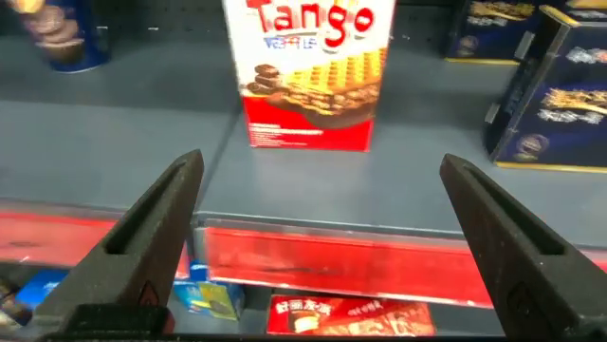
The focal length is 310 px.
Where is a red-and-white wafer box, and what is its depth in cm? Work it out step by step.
Location: (308, 70)
Endpoints: (236, 76), (382, 76)
Apparent size = 382 - 236 = 146 px
True size ≈ 10.2 cm
Depth = focal length * true size / apparent size = 310 * 10.2 / 146 = 21.7 cm
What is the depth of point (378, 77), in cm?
21.6
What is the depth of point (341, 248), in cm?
20.2
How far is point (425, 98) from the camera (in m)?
0.320
